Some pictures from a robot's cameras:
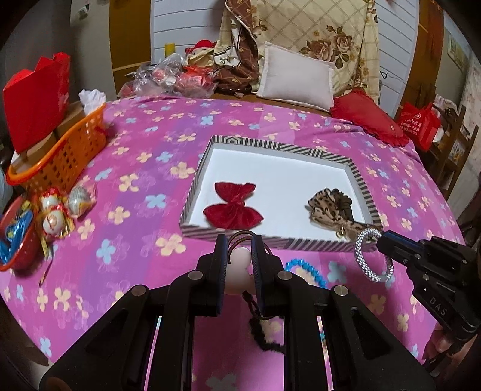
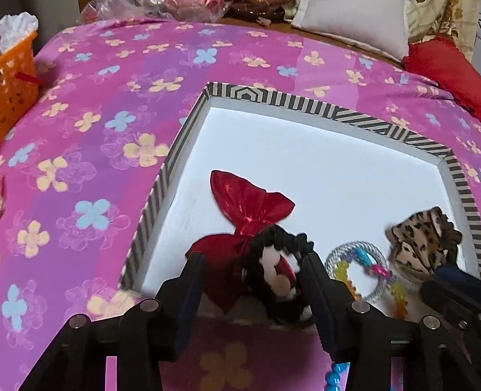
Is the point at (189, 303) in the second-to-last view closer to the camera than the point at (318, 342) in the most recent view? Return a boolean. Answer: true
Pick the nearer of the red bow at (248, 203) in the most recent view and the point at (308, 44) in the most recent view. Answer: red bow at (248, 203) in the most recent view
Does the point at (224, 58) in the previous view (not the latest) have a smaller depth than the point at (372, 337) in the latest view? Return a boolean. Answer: false
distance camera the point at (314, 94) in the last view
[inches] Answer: 12.2
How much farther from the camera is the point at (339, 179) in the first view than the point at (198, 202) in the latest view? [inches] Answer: 6.4
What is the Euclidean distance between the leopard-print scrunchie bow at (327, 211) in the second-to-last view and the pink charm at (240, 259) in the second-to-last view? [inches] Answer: 8.2
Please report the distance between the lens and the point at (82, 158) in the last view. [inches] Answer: 8.5
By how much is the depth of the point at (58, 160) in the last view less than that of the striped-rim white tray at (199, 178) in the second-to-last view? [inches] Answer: 3.8
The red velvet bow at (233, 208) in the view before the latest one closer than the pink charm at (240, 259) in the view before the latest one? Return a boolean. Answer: false
